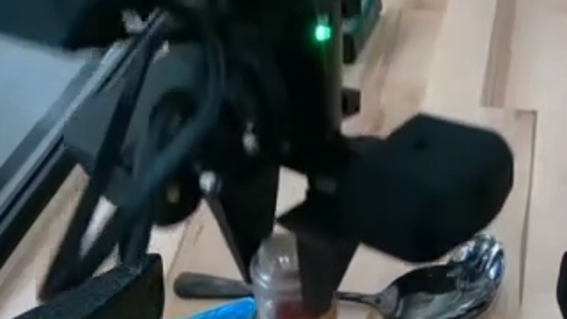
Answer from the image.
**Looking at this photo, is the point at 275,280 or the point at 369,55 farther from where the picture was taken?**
The point at 369,55.

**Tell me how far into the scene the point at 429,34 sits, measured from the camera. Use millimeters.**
Roughly 514 millimeters.

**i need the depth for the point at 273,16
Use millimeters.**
Roughly 199 millimeters.

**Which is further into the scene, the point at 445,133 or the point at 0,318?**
The point at 0,318.

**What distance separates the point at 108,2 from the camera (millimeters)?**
Roughly 140 millimeters.

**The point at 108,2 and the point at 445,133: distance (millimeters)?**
Roughly 126 millimeters.

